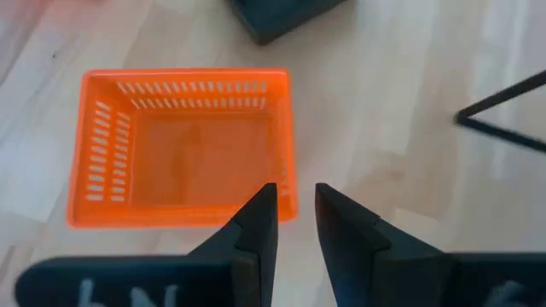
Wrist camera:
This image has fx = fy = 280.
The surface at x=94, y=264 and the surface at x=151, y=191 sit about 219 millimeters from each other.
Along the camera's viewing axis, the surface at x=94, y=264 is 34 millimeters out.
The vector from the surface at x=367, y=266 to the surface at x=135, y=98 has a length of 222 millimeters.
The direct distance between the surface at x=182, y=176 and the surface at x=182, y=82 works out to 80 millimeters.
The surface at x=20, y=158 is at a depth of 239 millimeters.
